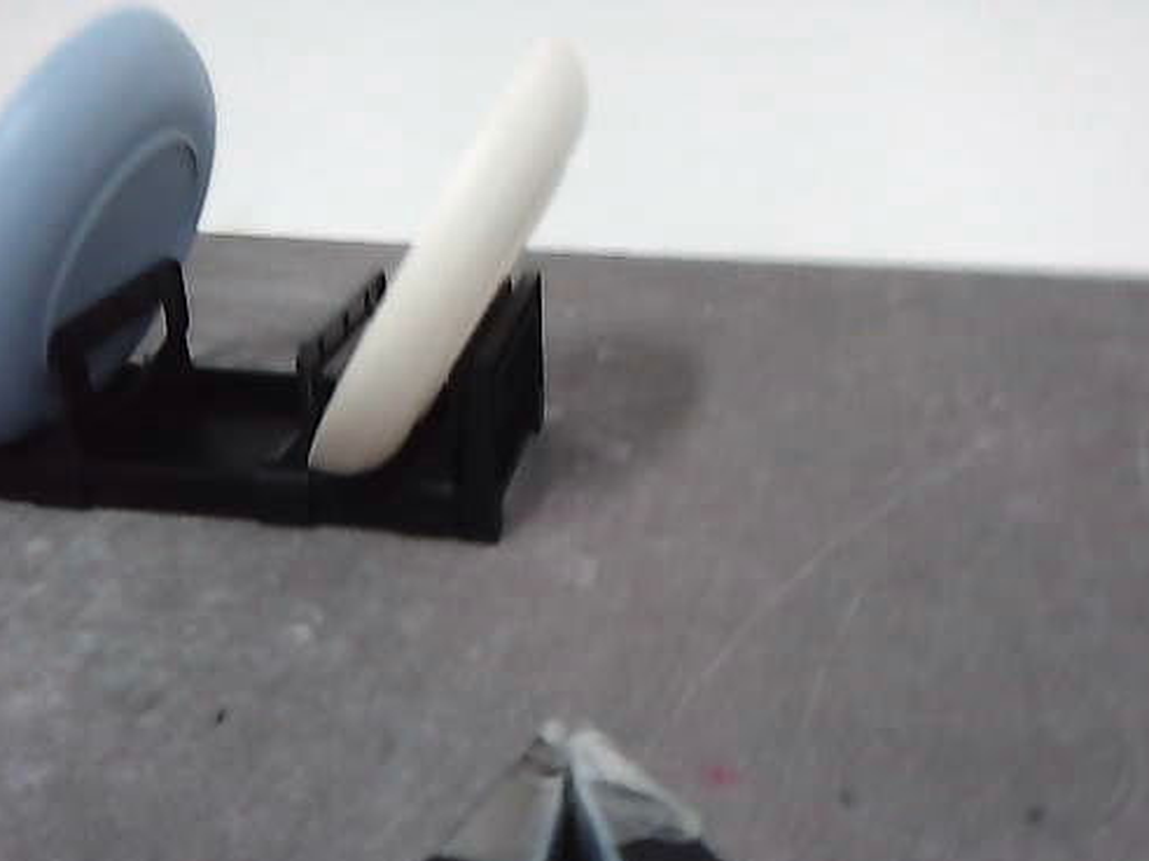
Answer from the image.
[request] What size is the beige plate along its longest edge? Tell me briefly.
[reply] close to 6.8in
